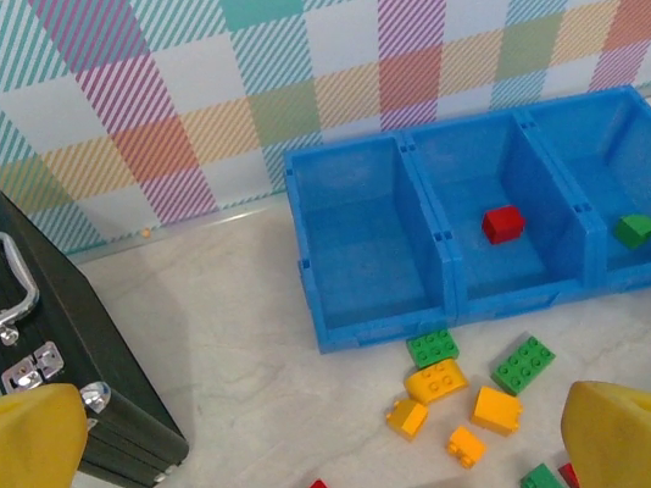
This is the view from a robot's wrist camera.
Prompt: The bin at (380, 300) and point (38, 456): which one is nearer to the camera? Answer in a sentence.
Response: The nearer one is point (38, 456).

Prompt: Could you estimate how far point (241, 376) is from the camera? [cm] Tell me briefly.
Response: Looks like 56 cm.

Prompt: Depth of point (506, 395) from the viewer? [cm] Tell me briefly.
Response: 49 cm.

Prompt: What is the distance between the camera and point (348, 480)? [cm] Tell me briefly.
Response: 49 cm or so.

Prompt: distance from camera to point (508, 277)? [cm] Tell me briefly.
Response: Estimated at 59 cm.

